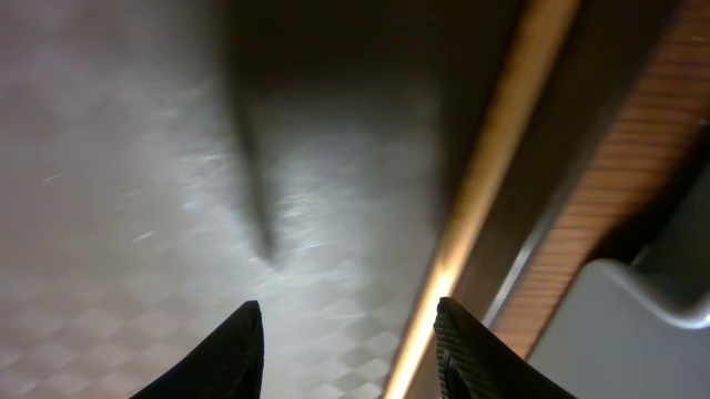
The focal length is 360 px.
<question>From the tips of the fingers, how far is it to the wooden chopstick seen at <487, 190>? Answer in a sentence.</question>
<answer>Right now, the wooden chopstick seen at <487, 190> is 5.4 cm from the gripper tips.</answer>
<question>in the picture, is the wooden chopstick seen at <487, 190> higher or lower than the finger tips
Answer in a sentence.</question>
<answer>In the picture, the wooden chopstick seen at <487, 190> appears higher than the finger tips.</answer>
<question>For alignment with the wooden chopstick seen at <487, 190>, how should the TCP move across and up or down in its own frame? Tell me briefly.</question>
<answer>Go 3.9 cm to the right and 3.1 cm up.</answer>
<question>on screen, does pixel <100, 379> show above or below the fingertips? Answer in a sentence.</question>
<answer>Pixel <100, 379> appears below the fingertips in the photo.</answer>
